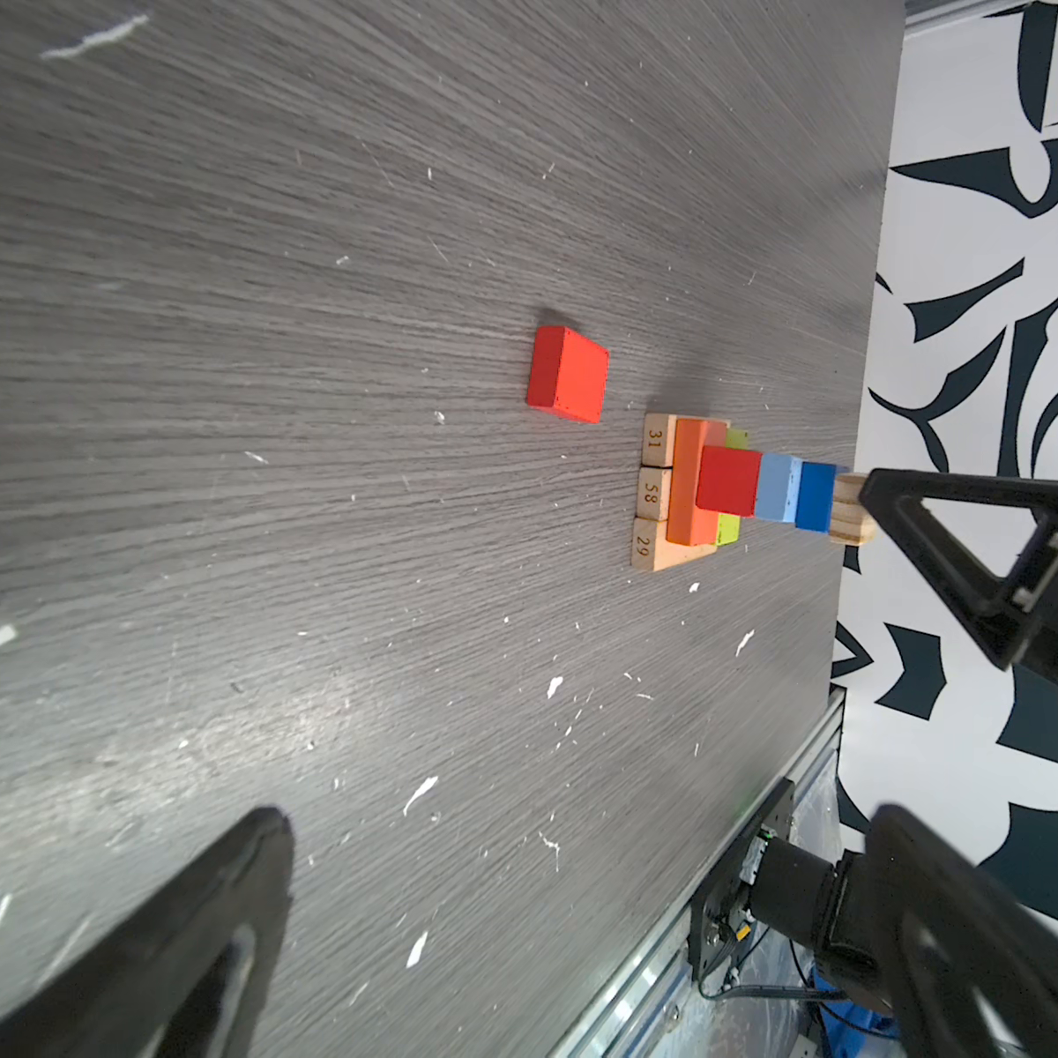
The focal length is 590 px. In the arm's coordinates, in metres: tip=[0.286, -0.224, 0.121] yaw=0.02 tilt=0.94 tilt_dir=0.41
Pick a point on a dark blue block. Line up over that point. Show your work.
Dark blue block: pixel (816, 472)
Where the gripper would land: (250, 667)
Offset right in the picture ~ 0.214 m
Offset up in the picture ~ 0.038 m
Picture right, in the arm's axes = (cos(yaw), sin(yaw)) = (cos(0.02), sin(0.02)) = (1.000, 0.020)
Picture up, in the arm's axes = (-sin(yaw), cos(yaw)) = (-0.020, 1.000)
Move = offset right * picture right + offset up * picture up = 0.214 * (1.000, 0.020) + 0.038 * (-0.020, 1.000) = (0.213, 0.042) m
Target = tip + move = (0.286, -0.224) + (0.213, 0.042) = (0.499, -0.182) m
Distance to move = sqrt(0.213**2 + 0.042**2) = 0.217 m
Already lined up (within 0.02 m)? 0.217 >= 0.02, so no
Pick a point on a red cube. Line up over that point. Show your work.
Red cube: pixel (569, 361)
Where the gripper would land: (250, 667)
Offset right in the picture ~ 0.115 m
Offset up in the picture ~ 0.081 m
Picture right, in the arm's axes = (cos(yaw), sin(yaw)) = (cos(0.02), sin(0.02)) = (1.000, 0.020)
Picture up, in the arm's axes = (-sin(yaw), cos(yaw)) = (-0.020, 1.000)
Move = offset right * picture right + offset up * picture up = 0.115 * (1.000, 0.020) + 0.081 * (-0.020, 1.000) = (0.113, 0.083) m
Target = tip + move = (0.286, -0.224) + (0.113, 0.083) = (0.399, -0.141) m
Distance to move = sqrt(0.113**2 + 0.083**2) = 0.140 m
Already lined up (within 0.02 m)? 0.140 >= 0.02, so no
